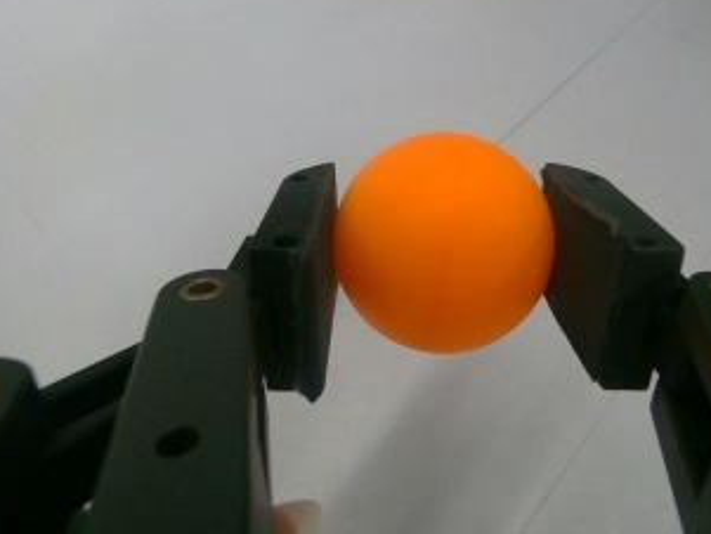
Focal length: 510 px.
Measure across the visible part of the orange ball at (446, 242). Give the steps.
True size ≈ 4.2 cm
Edge pixels: (334, 242), (553, 242)
Size in the image = 553 - 334 = 219 px
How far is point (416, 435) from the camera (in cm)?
15.2
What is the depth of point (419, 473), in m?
0.15
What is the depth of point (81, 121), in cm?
22.1
